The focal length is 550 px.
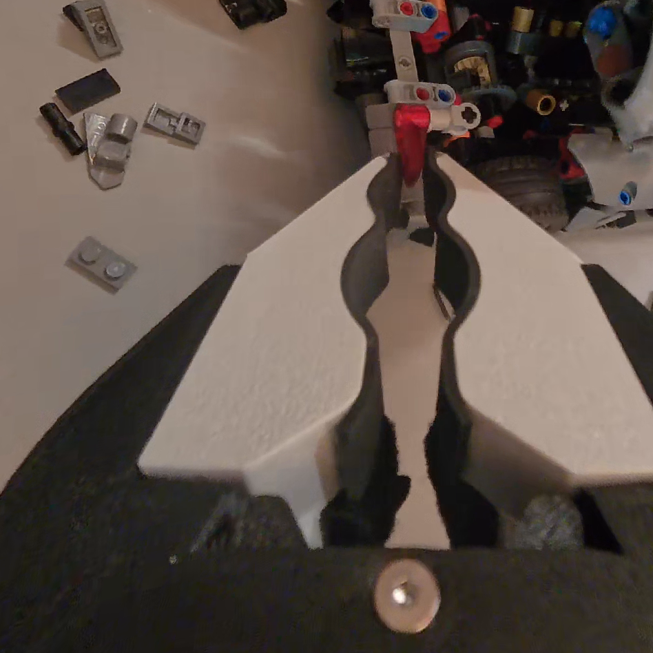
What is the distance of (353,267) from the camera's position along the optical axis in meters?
0.10

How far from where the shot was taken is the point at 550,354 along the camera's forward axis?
0.08 meters

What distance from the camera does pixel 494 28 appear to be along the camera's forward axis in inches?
7.04

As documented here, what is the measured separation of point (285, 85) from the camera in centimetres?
19.2

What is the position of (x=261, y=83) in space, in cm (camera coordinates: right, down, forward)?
(-2.3, -8.7, 18.9)

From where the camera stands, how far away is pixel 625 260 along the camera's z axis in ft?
0.74

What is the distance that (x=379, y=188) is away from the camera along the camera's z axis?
0.11 meters

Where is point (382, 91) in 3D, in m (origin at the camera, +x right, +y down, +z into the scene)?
(0.018, -0.078, 0.171)

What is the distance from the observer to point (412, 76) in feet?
0.54

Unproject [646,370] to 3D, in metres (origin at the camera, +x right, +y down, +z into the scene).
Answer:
(0.044, 0.006, 0.073)

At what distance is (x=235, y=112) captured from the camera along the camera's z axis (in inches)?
7.34

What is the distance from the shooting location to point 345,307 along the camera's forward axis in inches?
3.45
